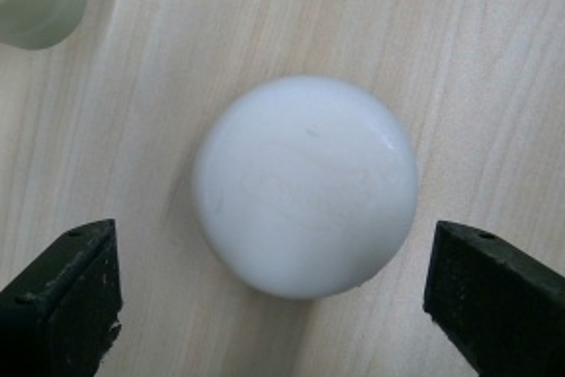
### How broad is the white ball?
6.1 cm, roughly.

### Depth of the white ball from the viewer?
The camera is 11.5 cm from the white ball.

